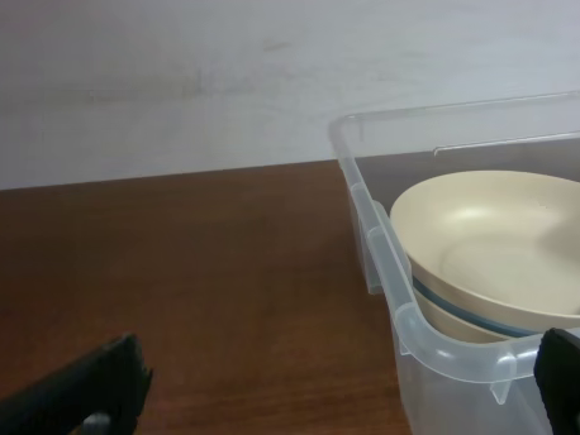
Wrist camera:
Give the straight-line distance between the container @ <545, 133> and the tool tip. Approx. 37.4 centimeters.
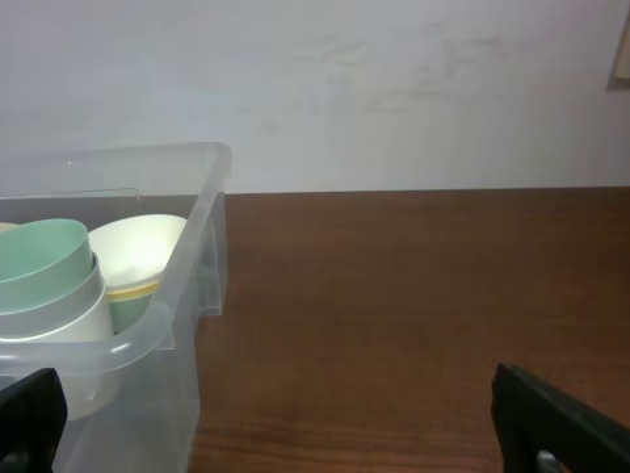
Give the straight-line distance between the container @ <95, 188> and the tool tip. Approx. 38.4 centimeters.
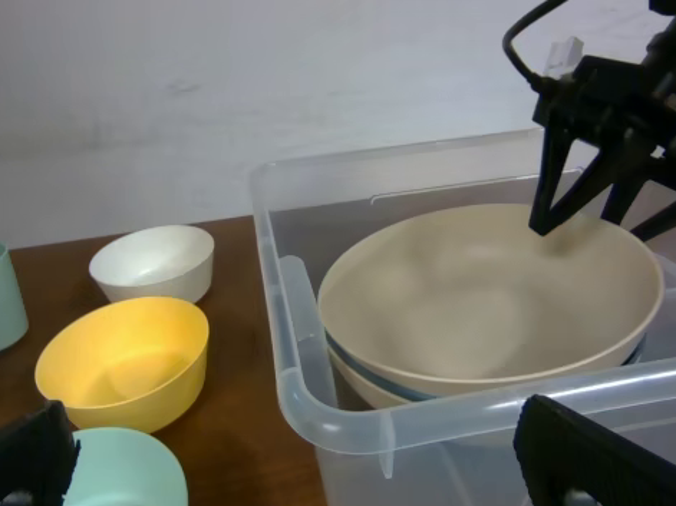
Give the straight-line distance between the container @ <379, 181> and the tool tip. Approx. 31.4 centimeters.
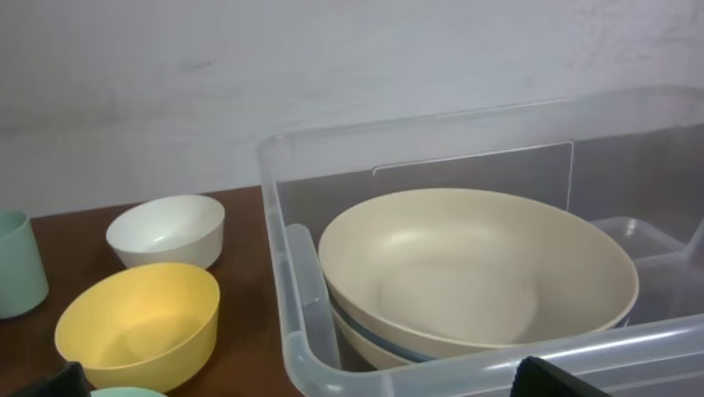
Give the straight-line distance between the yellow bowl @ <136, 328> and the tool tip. Approx. 31.8 centimeters.
